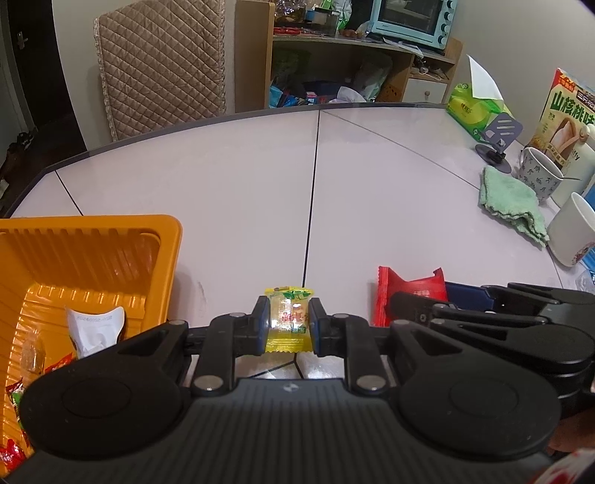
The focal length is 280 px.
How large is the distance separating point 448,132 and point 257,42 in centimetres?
64.7

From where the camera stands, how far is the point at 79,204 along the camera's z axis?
10.24 inches

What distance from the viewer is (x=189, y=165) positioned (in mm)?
312

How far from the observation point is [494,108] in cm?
39.2

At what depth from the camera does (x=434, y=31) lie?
848 millimetres

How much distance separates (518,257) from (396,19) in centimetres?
102.7

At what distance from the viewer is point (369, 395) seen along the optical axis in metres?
0.06

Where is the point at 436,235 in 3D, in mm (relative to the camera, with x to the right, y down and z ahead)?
(161, 0, 274)

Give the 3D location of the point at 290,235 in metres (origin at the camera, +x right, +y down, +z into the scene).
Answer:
(0.000, 0.000, 0.258)

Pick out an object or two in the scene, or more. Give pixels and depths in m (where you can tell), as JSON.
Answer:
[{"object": "small yellow wrapped candy", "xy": [288, 298], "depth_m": 0.157}, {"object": "white cup", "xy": [569, 231]}, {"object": "orange basket", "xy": [164, 238], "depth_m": 0.159}, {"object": "quilted chair", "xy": [160, 71], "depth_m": 0.728}, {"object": "snack box", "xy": [569, 112]}, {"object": "green cloth", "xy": [513, 205], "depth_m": 0.288}]

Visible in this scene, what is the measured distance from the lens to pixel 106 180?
0.947 ft

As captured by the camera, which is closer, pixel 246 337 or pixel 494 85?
pixel 246 337

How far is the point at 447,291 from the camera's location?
18.8cm

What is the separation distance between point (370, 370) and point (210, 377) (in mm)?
42

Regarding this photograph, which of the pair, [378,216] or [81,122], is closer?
[378,216]

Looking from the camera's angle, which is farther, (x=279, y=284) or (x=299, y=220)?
(x=299, y=220)

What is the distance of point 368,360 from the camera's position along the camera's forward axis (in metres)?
0.07

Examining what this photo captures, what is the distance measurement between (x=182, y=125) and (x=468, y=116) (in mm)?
554
